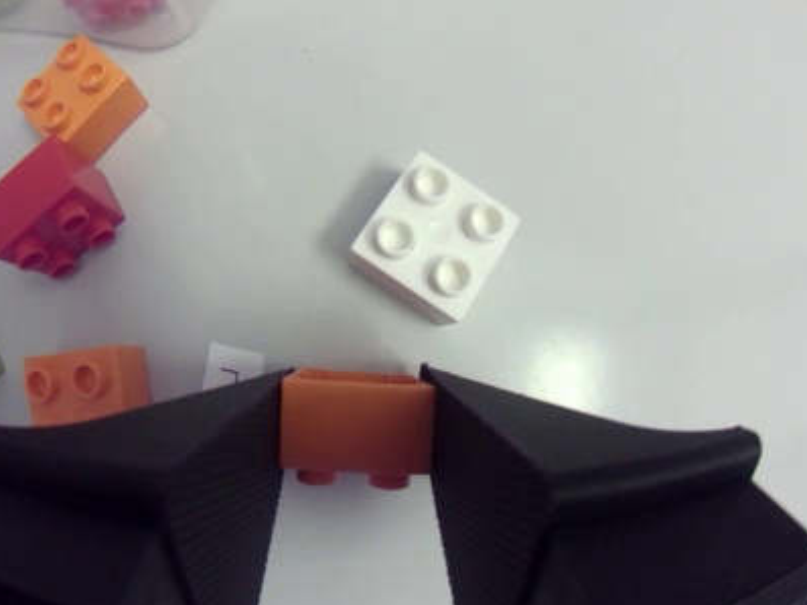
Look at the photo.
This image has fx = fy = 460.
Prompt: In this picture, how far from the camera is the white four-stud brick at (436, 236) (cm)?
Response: 11.0 cm

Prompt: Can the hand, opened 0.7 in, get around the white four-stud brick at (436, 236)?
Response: no

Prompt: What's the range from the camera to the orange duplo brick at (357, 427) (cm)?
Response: 8.5 cm

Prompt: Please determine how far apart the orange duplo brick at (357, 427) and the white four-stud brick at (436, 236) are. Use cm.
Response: 4.9 cm

